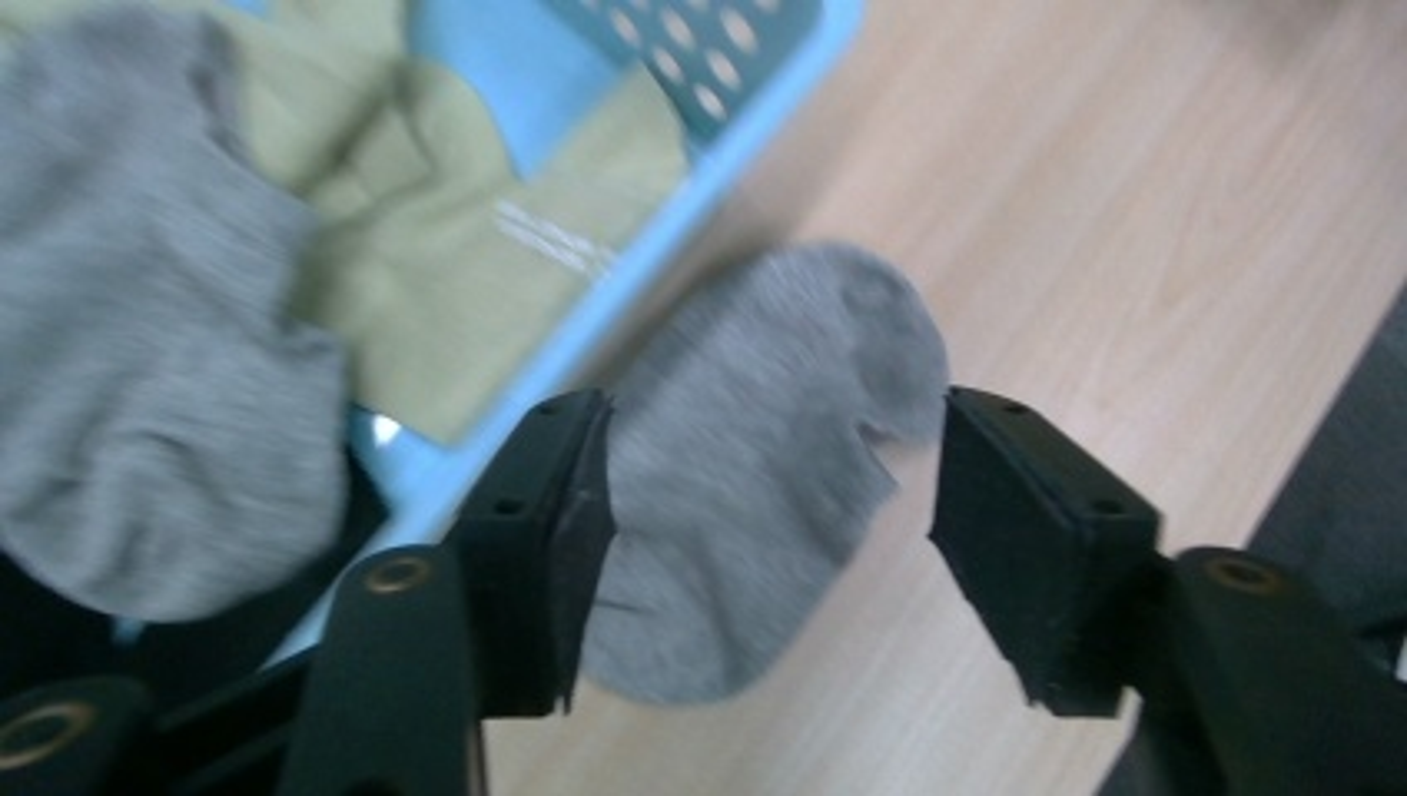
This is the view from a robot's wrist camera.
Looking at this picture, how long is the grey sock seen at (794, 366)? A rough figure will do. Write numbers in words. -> five inches
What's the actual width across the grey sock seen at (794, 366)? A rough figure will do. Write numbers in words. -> three inches
